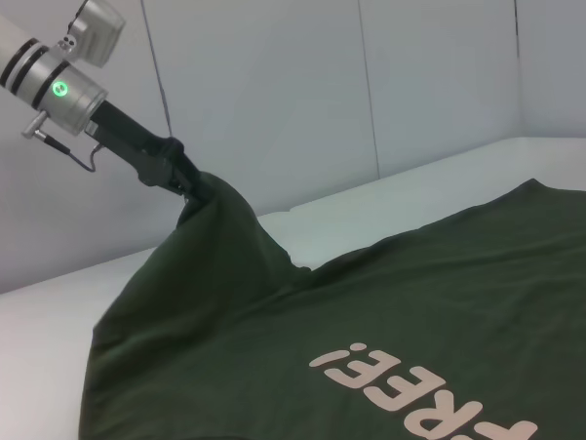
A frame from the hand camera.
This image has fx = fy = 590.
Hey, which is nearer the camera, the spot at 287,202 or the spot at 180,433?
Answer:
the spot at 180,433
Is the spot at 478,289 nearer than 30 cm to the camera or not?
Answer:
no
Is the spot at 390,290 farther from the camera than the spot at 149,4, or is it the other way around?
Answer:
the spot at 149,4
